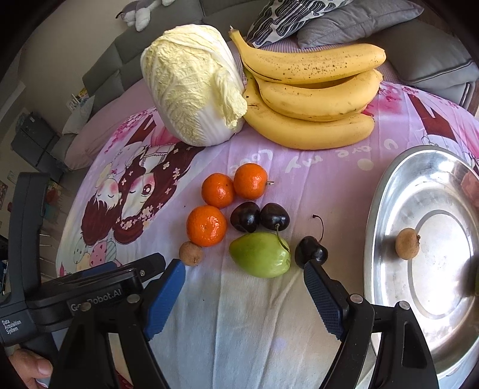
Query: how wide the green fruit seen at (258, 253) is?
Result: 5.0 cm.
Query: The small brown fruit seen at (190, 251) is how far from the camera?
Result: 17.4 cm.
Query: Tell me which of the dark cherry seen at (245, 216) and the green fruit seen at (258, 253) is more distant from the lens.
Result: The dark cherry.
